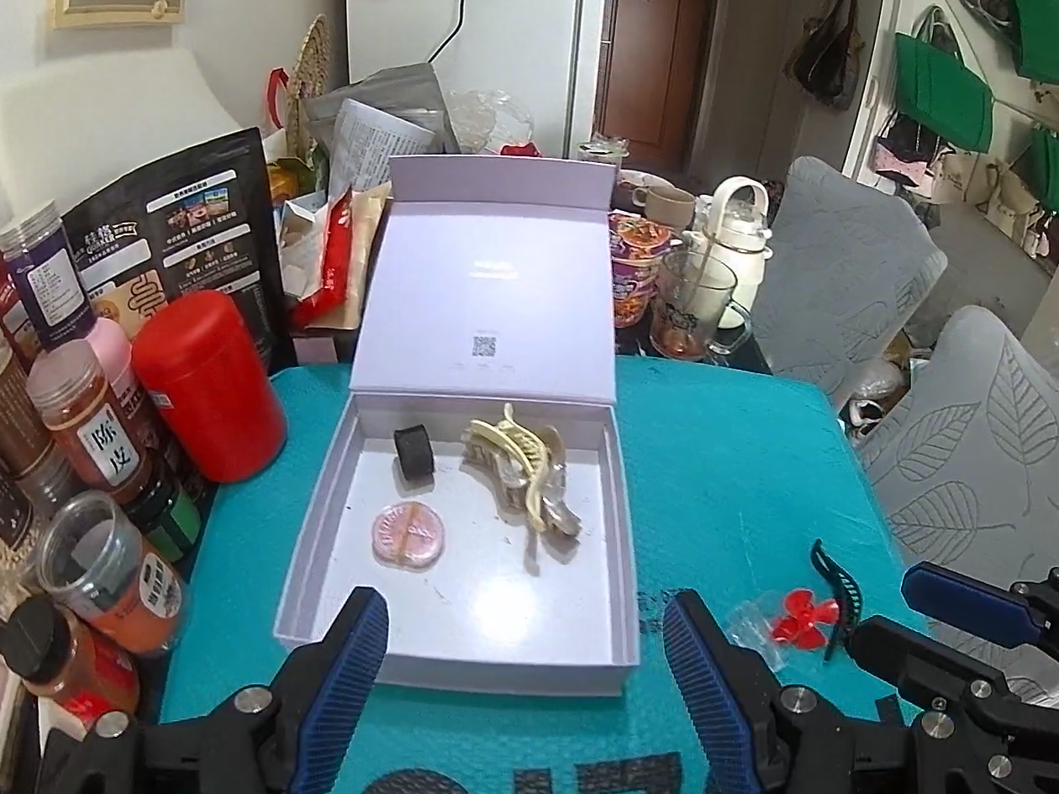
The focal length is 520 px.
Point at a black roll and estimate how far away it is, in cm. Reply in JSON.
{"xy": [415, 455], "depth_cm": 40.2}
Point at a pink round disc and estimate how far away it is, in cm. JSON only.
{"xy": [408, 535], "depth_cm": 38.0}
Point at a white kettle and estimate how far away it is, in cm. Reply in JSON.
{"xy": [736, 228], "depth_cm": 52.2}
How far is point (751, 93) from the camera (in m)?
2.375
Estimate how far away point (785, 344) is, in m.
0.792
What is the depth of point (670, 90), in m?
3.009
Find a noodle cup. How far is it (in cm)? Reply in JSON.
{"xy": [636, 270], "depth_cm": 54.0}
